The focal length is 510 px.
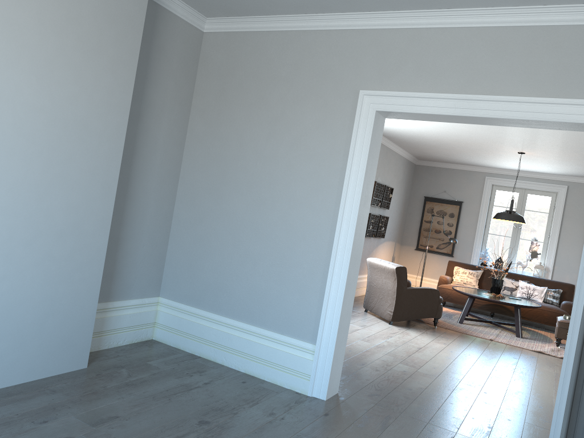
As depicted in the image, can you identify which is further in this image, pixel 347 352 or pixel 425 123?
pixel 425 123

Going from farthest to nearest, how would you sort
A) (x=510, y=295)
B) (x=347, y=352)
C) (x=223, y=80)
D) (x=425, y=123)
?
1. (x=510, y=295)
2. (x=425, y=123)
3. (x=347, y=352)
4. (x=223, y=80)

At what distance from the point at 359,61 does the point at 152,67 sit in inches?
61.8

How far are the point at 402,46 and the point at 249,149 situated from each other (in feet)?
4.52

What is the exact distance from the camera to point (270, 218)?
389 centimetres

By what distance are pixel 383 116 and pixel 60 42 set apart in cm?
216

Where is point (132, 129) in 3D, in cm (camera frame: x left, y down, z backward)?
(120, -65, -380)

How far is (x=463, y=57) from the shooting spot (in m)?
3.29

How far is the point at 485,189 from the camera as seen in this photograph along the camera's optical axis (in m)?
9.98

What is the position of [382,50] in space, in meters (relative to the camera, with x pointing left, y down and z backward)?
(-0.64, -1.16, -3.55)

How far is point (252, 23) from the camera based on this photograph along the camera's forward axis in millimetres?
4038

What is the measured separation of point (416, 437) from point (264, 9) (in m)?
3.18

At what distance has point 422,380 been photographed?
174 inches

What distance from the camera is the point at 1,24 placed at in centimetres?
258

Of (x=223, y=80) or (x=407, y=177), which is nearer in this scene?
(x=223, y=80)

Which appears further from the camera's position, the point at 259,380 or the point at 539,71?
the point at 259,380

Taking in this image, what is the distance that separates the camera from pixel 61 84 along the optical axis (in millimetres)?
2923

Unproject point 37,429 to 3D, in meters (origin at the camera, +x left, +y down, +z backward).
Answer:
(1.27, 1.06, -2.51)

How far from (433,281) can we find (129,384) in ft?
26.6

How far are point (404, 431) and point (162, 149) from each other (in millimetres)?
2756

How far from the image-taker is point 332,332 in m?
3.57

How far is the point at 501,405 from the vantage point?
13.6 feet

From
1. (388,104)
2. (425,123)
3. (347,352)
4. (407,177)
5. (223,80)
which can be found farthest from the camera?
(407,177)
